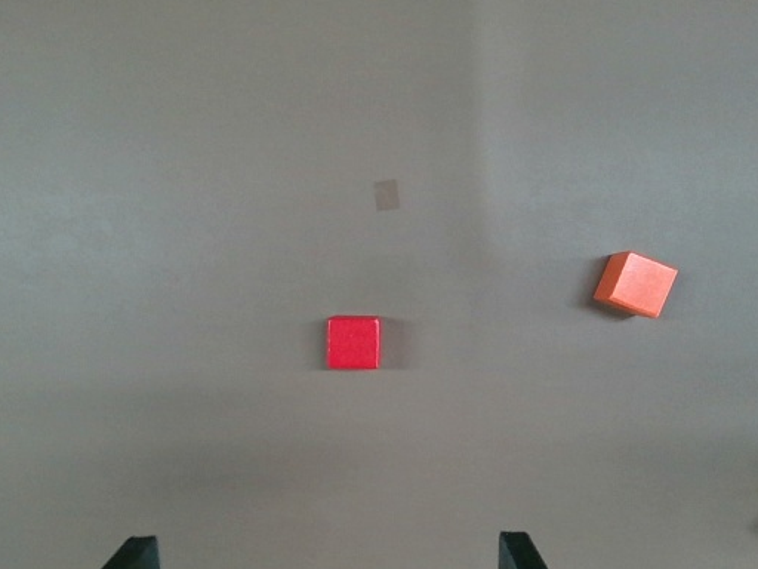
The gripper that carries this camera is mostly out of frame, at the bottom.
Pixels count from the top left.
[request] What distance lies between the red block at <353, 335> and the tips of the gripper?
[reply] ~39.1 cm.
